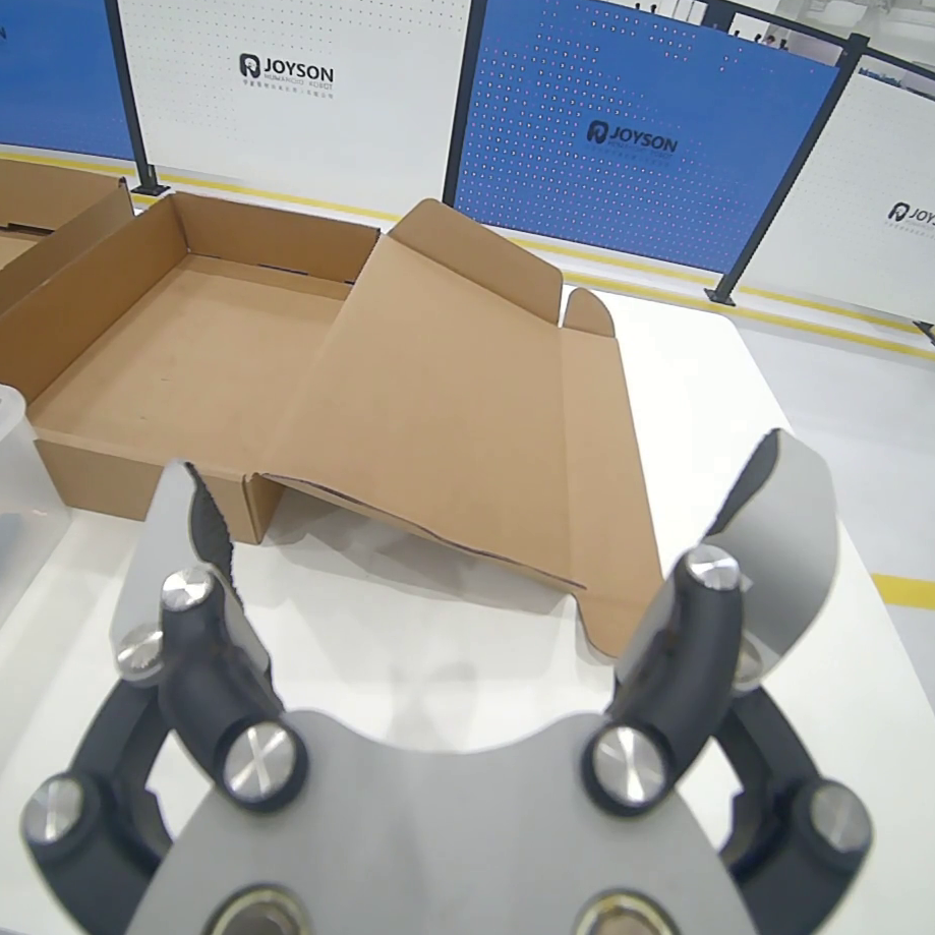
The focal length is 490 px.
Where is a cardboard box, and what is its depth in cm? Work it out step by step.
Position in the image: (428, 399)
Edge pixels: (32, 291), (639, 460)
Apparent size = √((639 - 32)² + (460 - 291)²) = 630 px
Actual size ≈ 48.2 cm
Distance from the camera = focal length × actual size / apparent size = 490 × 48.2 / 630 = 37.5 cm
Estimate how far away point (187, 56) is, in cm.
199.8
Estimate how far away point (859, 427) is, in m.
1.906
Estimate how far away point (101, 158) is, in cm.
234.2
